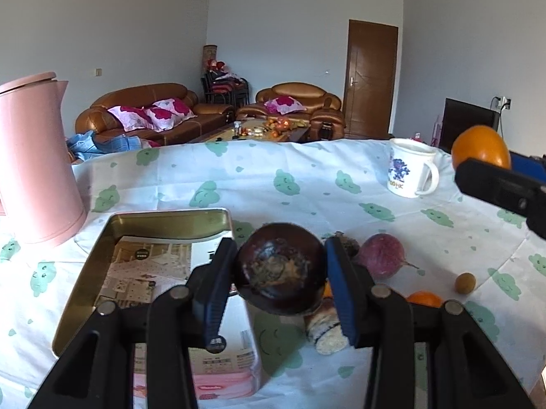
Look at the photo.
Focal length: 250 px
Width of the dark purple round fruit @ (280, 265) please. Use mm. 40mm
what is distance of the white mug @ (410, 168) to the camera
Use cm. 42.2cm
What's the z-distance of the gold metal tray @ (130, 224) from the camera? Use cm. 26.8cm
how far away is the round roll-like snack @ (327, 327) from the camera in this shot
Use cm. 16.2cm
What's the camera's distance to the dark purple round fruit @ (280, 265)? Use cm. 10.2cm
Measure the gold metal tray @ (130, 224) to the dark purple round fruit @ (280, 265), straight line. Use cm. 24.8cm
